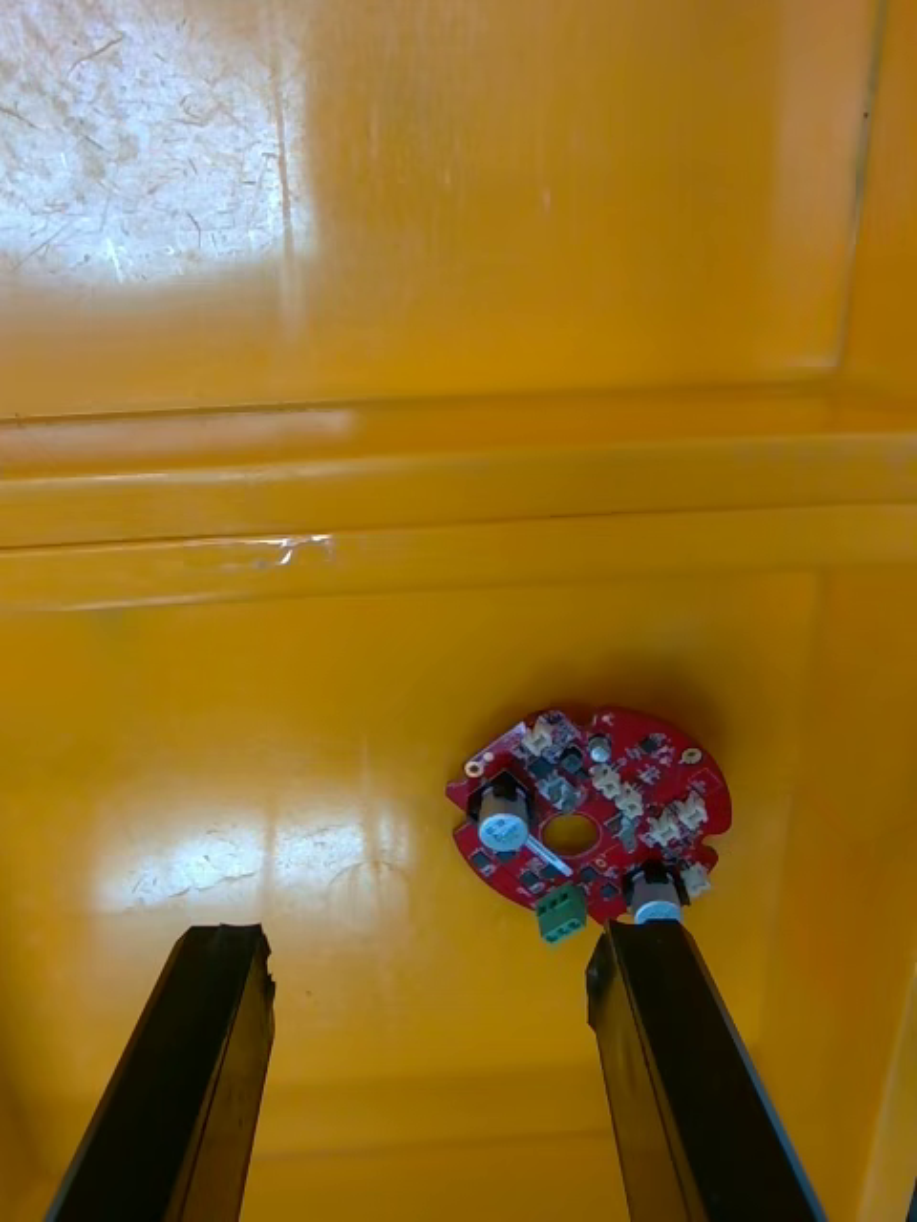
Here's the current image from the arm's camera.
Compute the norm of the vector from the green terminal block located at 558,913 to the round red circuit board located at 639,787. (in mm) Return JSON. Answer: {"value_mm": 55}
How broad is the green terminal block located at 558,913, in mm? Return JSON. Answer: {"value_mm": 19}
